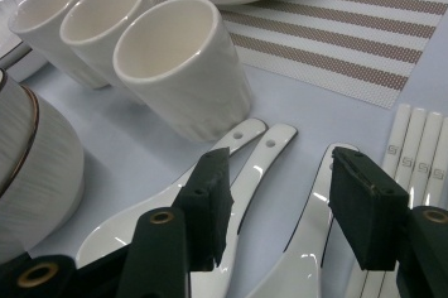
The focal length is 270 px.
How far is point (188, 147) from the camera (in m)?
0.192
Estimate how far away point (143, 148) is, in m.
0.203
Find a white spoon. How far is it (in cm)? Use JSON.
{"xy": [111, 234], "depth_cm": 15.9}
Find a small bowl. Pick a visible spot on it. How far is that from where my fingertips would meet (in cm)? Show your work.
Where the fingertips would meet: at (277, 170), depth ≈ 11.2 cm
Small bowl: at (35, 203), depth ≈ 14.5 cm
Ahead = object depth − fingertip depth = 14.5 − 11.2 = 3.3 cm
Right of the fingertips ≈ -12.6 cm
Down from the fingertips ≈ 2.1 cm
Total distance = √(ahead² + right² + down²) = √(3.3² + (-12.6)² + 2.1²) = 13.2 cm
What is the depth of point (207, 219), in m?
0.073
